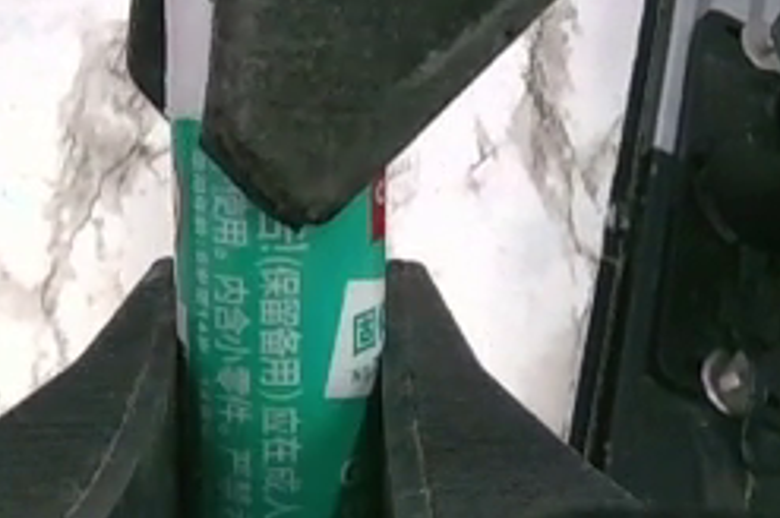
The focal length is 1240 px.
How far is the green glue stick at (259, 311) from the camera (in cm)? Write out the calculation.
Actual span ≈ 1.8 cm
Edges: (181, 314), (380, 308)
Span in pixels = √((380 - 181)² + (314 - 308)²) = 199 px
Depth = focal length · actual span / span in pixels = 1240 · 1.8 / 199 = 11.2 cm
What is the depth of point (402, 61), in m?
0.101
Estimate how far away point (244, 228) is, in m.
0.109
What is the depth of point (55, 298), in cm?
41.8
